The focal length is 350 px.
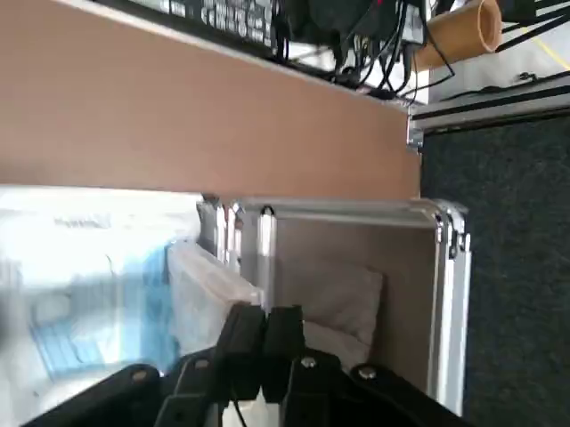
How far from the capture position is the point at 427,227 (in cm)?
17.6

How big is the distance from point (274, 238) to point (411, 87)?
0.472m

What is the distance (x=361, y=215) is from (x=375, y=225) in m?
0.010

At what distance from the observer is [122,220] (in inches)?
9.19

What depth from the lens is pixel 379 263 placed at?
0.202 m

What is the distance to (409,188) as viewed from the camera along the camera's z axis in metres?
0.636

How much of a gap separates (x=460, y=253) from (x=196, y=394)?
12.5 centimetres

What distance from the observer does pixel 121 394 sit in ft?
0.284

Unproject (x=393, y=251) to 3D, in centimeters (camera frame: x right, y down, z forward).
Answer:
(6.0, 1.9, 19.6)

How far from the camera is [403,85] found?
1.851 feet

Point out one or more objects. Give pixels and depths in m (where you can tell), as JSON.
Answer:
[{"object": "medical kit", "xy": [451, 311], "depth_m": 0.151}, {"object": "whitish pack", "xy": [208, 289]}, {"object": "blue-and-white package", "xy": [98, 302], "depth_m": 0.228}, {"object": "soft triangular bandage", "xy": [334, 302], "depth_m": 0.224}]

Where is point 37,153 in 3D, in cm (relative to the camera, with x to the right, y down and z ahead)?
(-20.7, -5.3, 28.2)

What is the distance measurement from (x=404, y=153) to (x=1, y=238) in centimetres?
58.2

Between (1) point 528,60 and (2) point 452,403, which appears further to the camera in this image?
(1) point 528,60

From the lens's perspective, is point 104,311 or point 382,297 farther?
point 104,311

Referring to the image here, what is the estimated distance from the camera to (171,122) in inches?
13.82

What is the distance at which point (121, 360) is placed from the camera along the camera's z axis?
242 mm

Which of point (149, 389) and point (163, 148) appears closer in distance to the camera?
point (149, 389)
